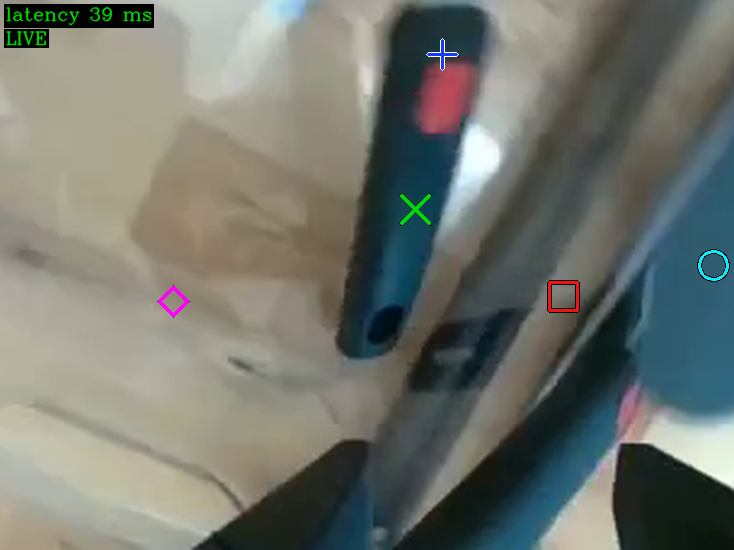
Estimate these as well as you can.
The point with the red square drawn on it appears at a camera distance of 11 inches.
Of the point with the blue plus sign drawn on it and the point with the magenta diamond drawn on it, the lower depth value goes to the point with the blue plus sign drawn on it.
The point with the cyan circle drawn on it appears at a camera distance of 12 inches.
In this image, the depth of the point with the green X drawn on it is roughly 8 inches.
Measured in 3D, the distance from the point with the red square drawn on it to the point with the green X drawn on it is 4 inches.
